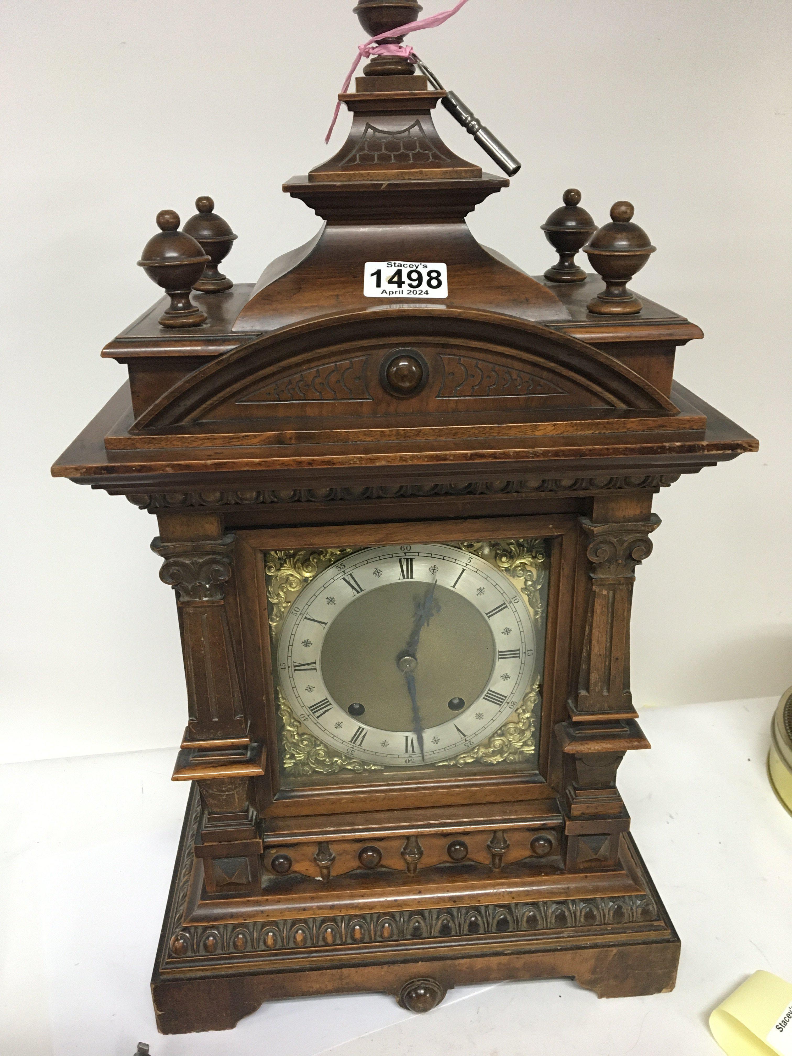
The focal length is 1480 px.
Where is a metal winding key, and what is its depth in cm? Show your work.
Location: (472, 124)
Edge pixels: (411, 55), (516, 172)
Apparent size = √((516 − 411)² + (172 − 55)²) = 157 px
Real size ≈ 8.0 cm
Distance = focal length × real size / apparent size = 1480 × 8.0 / 157 = 75.4 cm
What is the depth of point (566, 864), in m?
0.87
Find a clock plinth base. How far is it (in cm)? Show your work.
Location: (414, 945)
Edge pixels: (156, 962), (672, 933)
Apparent size = √((672 − 156)² + (962 − 933)²) = 517 px
Real size ≈ 29.8 cm
Distance = focal length × real size / apparent size = 1480 × 29.8 / 517 = 85.3 cm
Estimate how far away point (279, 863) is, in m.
0.86
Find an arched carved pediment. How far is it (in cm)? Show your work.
Location: (444, 355)
Edge pixels: (139, 418), (650, 384)
Apparent size = √((650 − 139)² + (418 − 384)²) = 512 px
Real size ≈ 25.0 cm
Distance = focal length × real size / apparent size = 1480 × 25.0 / 512 = 72.3 cm
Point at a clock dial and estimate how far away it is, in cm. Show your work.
Location: (408, 654)
Edge pixels: (279, 675), (537, 633)
Apparent size = √((537 − 279)² + (675 − 633)²) = 261 px
Real size ≈ 14.4 cm
Distance = focal length × real size / apparent size = 1480 × 14.4 / 261 = 81.7 cm
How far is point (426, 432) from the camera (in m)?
0.73
